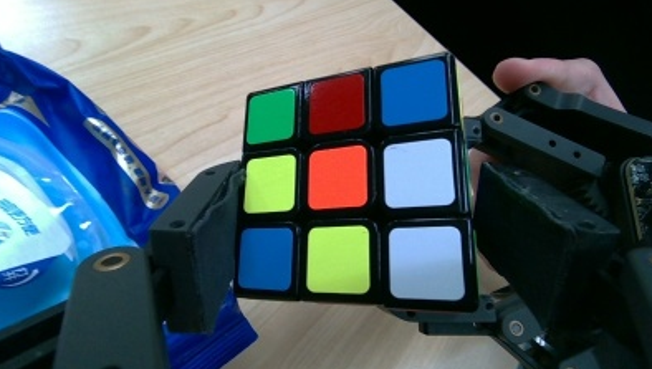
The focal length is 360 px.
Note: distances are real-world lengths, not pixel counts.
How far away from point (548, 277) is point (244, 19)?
0.320 meters

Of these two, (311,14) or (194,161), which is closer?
(194,161)

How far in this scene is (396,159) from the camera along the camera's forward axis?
0.092 metres

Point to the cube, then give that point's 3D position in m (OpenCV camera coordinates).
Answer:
(354, 187), at (0.008, 0.001, 0.093)

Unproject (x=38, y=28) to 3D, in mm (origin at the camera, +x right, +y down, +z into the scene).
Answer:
(-182, -99, 224)

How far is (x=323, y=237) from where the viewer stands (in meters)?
0.093

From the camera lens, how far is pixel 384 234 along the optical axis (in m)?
0.103

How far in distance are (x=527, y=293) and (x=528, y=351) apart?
68 millimetres

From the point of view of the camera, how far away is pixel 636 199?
0.126 m

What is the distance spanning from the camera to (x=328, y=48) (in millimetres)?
348

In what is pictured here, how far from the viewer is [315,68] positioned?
0.322 metres

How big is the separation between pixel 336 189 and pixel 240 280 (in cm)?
3.6

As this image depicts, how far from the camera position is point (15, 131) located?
15.7cm

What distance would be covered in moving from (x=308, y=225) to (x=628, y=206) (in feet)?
0.381

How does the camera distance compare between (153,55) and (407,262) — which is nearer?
(407,262)

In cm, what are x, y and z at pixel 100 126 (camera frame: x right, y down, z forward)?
(-10.9, -2.8, 17.2)

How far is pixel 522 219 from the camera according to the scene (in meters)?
0.076

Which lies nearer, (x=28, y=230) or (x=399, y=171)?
(x=399, y=171)
